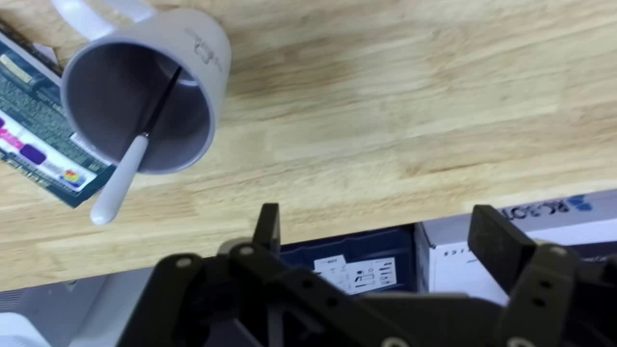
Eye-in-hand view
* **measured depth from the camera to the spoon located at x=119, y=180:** 194 mm.
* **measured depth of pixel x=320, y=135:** 362 mm.
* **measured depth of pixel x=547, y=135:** 374 mm.
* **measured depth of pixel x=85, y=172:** 340 mm.
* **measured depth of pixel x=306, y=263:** 792 mm.
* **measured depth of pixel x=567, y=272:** 104 mm.
